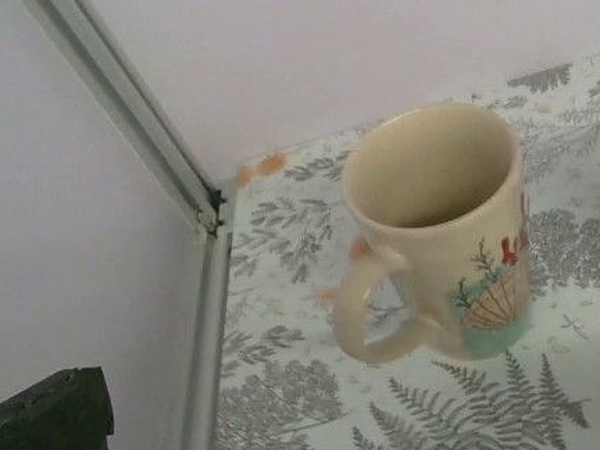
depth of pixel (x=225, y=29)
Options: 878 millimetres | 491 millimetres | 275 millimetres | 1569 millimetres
491 millimetres
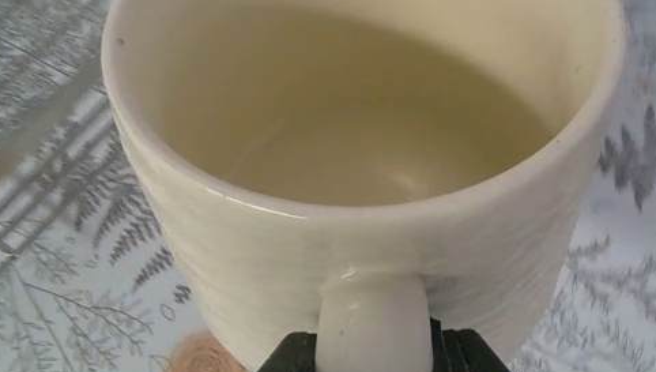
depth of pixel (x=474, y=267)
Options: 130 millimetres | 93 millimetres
93 millimetres
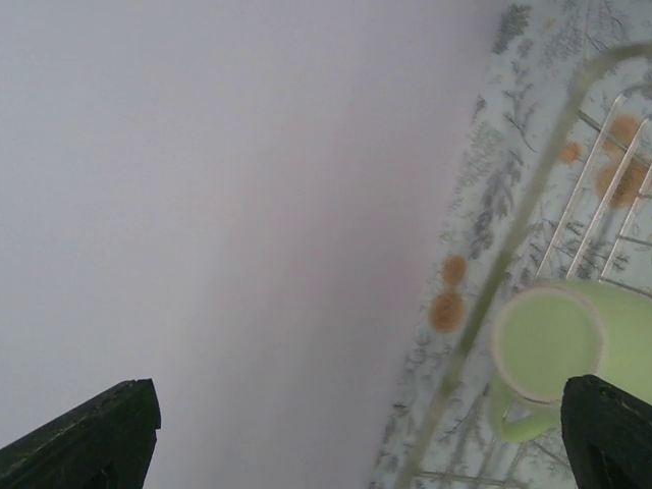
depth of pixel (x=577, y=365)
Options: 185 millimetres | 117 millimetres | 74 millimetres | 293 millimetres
185 millimetres
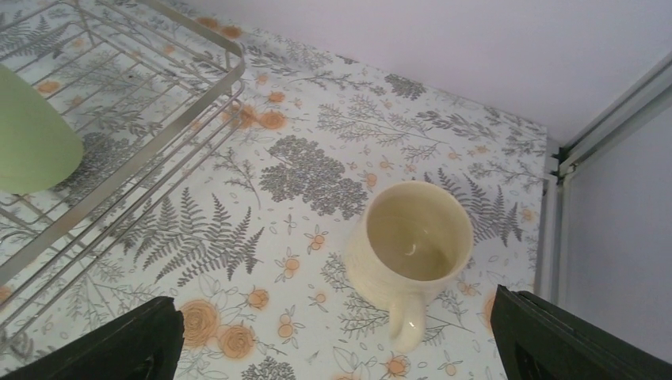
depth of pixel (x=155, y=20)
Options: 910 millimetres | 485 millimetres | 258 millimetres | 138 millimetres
485 millimetres
